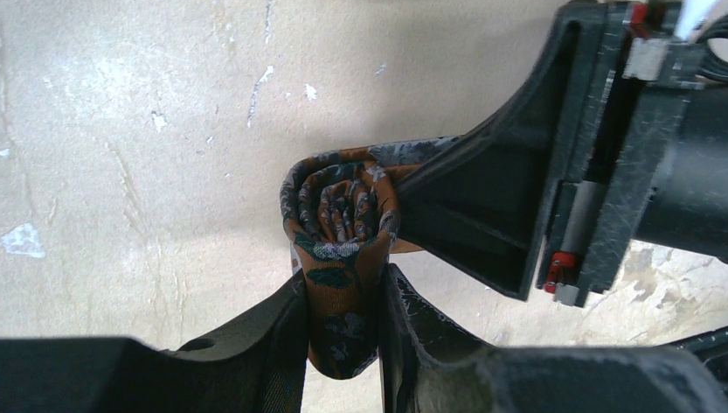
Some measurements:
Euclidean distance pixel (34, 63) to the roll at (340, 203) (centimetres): 13.9
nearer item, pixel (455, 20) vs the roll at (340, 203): roll at (340, 203)
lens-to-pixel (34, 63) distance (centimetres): 15.7
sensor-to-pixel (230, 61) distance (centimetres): 17.2
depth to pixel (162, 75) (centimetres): 16.8
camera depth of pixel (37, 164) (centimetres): 16.8
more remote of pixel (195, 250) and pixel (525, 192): pixel (195, 250)
